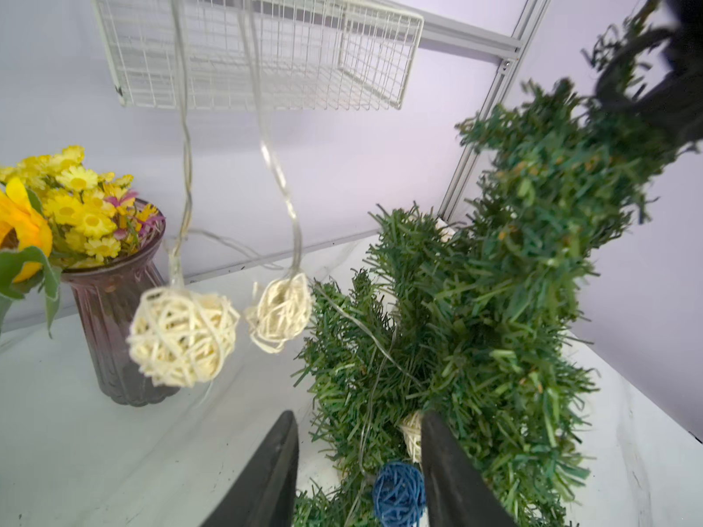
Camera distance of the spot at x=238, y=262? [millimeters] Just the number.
571
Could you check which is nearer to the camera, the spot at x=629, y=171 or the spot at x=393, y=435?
spot at x=629, y=171
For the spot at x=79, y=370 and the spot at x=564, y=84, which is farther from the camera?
spot at x=79, y=370
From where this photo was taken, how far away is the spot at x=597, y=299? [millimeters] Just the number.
600
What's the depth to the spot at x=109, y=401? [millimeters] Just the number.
362
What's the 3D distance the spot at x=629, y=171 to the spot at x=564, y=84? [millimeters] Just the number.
39
